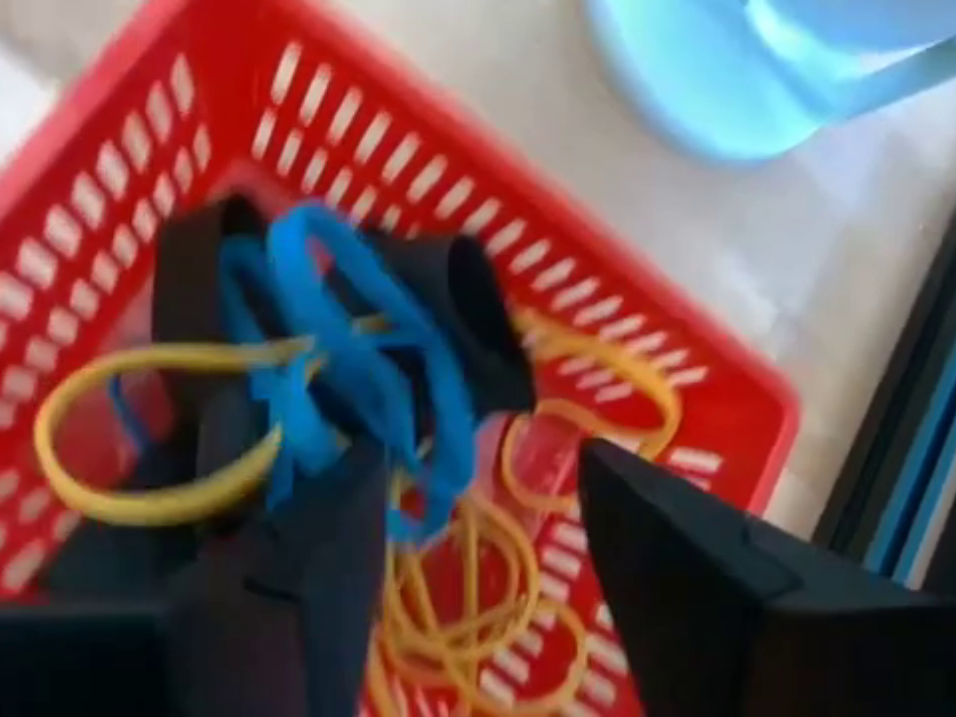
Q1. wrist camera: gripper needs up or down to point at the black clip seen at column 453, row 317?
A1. Shift up.

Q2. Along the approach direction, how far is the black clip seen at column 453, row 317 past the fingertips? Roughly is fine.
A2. Approx. 3 centimeters.

